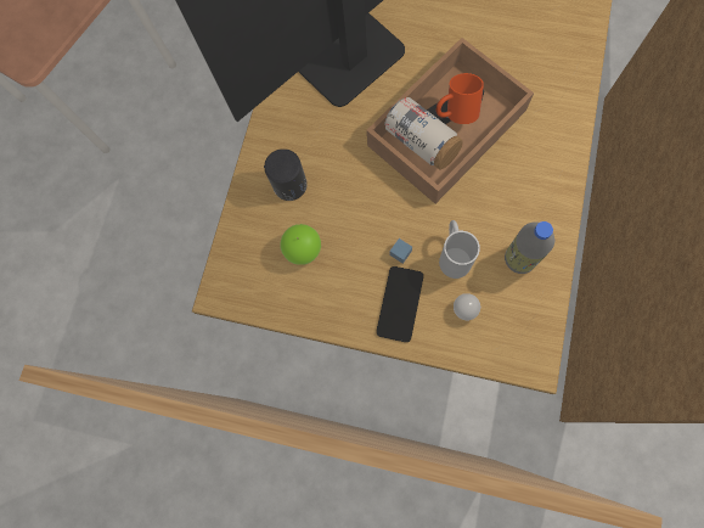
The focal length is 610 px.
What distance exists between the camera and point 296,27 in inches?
45.22

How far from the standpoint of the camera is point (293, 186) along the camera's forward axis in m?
1.244

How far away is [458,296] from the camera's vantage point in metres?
1.209

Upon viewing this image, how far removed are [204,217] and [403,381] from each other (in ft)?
2.722

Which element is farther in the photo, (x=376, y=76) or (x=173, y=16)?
(x=173, y=16)

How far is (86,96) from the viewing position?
214.2 cm

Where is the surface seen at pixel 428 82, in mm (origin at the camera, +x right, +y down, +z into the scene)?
(167, -396, 1317)

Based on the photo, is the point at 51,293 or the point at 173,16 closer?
the point at 51,293

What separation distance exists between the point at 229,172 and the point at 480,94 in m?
1.064

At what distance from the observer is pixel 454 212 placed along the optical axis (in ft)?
4.224

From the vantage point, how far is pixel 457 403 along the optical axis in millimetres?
1814

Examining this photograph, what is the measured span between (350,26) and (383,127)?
21.4 cm

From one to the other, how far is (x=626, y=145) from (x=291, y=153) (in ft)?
3.285

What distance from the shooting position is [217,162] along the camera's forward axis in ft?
6.734

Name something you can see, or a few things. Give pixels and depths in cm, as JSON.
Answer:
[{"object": "mug", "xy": [462, 104], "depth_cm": 121.9}, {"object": "ball", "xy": [467, 307], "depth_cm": 118.2}, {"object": "jar", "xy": [423, 133], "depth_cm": 119.6}]

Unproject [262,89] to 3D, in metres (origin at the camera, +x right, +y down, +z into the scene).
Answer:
(-0.181, -0.351, 1.224)

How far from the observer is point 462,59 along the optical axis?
135.2 centimetres

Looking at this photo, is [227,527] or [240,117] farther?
[227,527]
